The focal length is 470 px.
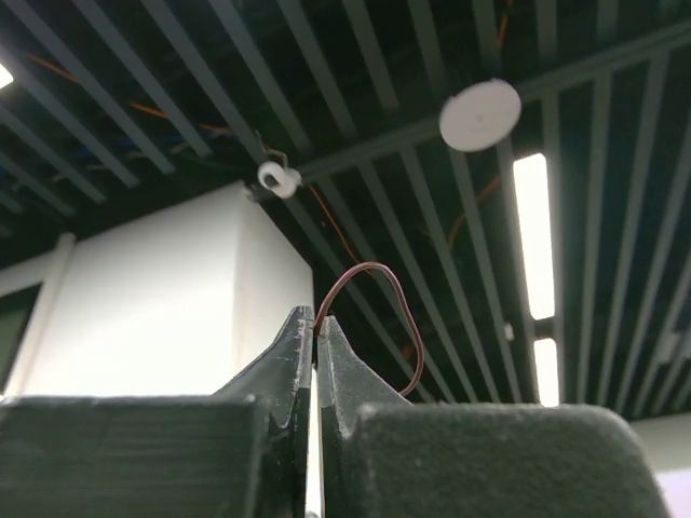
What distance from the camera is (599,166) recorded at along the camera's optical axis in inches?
64.13

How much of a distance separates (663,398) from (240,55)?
121.57 inches

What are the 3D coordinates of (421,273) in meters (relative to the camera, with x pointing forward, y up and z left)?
(2.041, -0.064, -0.325)

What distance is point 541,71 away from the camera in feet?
4.620

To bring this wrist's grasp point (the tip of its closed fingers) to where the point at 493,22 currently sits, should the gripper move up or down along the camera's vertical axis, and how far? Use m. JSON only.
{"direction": "up", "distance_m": 0.666}

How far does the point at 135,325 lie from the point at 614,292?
6.632ft

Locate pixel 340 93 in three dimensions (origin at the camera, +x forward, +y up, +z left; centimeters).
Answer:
(141.2, 50.0, 1.7)

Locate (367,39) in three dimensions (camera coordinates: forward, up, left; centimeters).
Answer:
(130.8, 61.3, -6.0)

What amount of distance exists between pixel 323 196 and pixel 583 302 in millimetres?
1349

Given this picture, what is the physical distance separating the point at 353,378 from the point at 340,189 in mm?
1665

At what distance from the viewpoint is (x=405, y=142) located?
4.997ft

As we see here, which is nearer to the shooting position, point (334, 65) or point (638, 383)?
point (334, 65)

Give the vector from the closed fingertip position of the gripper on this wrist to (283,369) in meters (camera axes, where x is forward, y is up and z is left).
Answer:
(-0.054, -0.003, 0.003)

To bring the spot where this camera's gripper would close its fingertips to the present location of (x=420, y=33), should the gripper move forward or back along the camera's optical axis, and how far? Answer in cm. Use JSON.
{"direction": "forward", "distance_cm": 117.6}

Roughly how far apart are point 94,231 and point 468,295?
5.323 feet

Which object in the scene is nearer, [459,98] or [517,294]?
[459,98]

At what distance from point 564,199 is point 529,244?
8.57 inches

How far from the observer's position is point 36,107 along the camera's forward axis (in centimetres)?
142.8

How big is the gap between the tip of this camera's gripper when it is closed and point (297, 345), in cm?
3.9

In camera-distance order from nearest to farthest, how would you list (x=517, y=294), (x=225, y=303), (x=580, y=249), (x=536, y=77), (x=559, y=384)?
1. (x=225, y=303)
2. (x=536, y=77)
3. (x=580, y=249)
4. (x=517, y=294)
5. (x=559, y=384)

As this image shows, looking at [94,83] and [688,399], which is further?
[688,399]

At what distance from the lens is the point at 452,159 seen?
158.8 centimetres

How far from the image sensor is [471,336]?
7.886 feet

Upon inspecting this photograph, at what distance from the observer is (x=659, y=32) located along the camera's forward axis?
1.316 metres

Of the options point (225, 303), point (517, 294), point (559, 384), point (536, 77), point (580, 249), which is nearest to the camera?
point (225, 303)

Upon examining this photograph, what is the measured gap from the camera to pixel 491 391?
2.880 m

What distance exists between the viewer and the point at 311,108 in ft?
4.919
